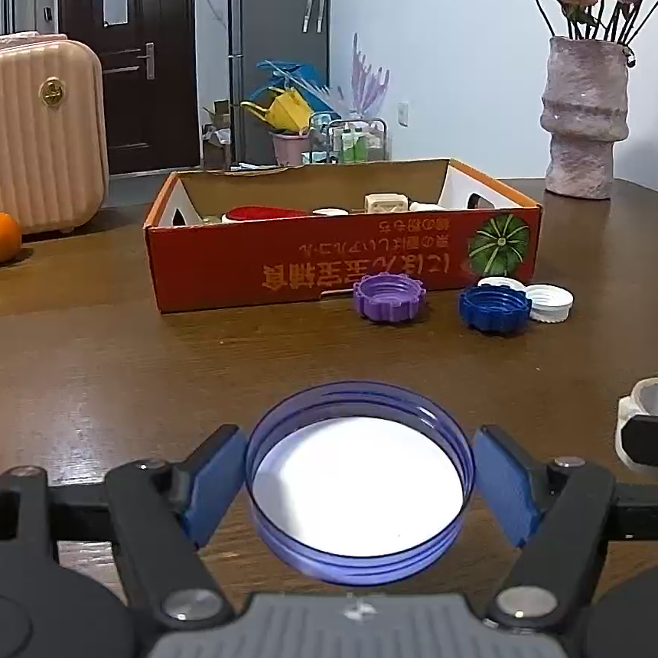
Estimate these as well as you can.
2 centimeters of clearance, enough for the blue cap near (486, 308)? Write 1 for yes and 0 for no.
0
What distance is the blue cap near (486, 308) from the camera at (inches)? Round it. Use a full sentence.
The distance from the camera to the blue cap near (486, 308) is 16 inches.
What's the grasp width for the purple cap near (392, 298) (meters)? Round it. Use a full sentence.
To fit around the purple cap near (392, 298), the fingers should spread 0.05 meters.
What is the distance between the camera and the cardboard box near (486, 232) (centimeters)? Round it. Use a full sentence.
The range from the camera to the cardboard box near (486, 232) is 46 centimeters.
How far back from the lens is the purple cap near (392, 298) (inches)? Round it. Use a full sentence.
The z-distance from the camera to the purple cap near (392, 298) is 17 inches.
